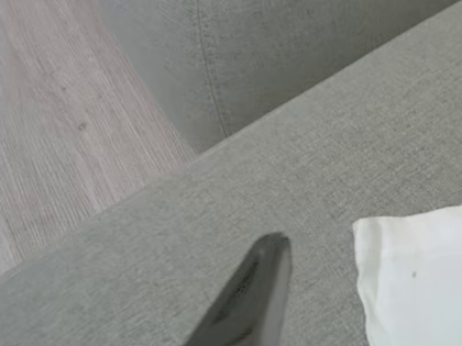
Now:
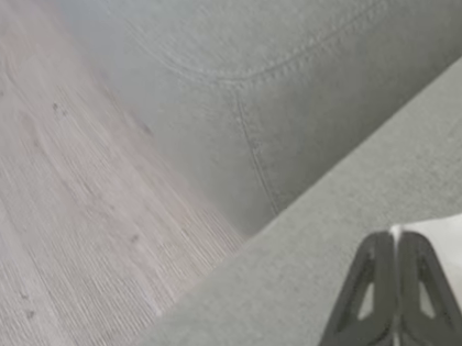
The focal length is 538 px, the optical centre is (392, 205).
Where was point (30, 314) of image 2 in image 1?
out of view
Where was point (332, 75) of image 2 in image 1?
[304, 1]
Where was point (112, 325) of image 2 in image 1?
[47, 211]
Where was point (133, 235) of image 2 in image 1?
[82, 122]
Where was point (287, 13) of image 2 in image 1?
out of view
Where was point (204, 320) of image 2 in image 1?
[117, 241]
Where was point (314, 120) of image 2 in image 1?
[277, 45]
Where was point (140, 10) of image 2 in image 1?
out of view
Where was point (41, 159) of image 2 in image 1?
out of view
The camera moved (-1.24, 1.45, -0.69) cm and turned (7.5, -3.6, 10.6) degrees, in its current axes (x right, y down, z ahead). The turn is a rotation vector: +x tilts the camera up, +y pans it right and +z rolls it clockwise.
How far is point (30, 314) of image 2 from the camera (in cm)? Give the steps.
Match in image 1: out of view, so can't triangulate
Estimated depth ≈ 68.3 cm
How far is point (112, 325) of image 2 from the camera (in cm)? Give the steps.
Match in image 1: (47, 211)
Lens distortion: too large to triangulate
Estimated depth ≈ 65.0 cm
